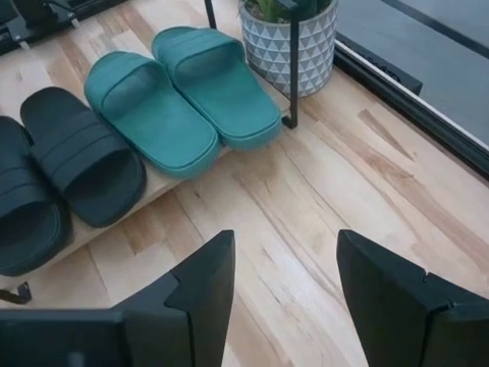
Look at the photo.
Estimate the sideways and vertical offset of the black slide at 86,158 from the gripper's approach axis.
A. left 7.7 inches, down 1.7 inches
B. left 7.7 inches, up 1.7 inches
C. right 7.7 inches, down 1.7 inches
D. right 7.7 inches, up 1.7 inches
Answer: A
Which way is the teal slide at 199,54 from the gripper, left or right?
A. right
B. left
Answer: B
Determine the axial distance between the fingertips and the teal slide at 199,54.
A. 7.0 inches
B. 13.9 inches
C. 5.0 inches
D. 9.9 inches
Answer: B
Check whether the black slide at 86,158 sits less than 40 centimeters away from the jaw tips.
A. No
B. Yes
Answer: B
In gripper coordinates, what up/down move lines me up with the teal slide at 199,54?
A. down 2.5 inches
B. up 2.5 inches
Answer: B
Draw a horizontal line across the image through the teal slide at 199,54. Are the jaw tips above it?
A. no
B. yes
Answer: A
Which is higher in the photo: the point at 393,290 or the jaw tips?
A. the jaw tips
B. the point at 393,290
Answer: A
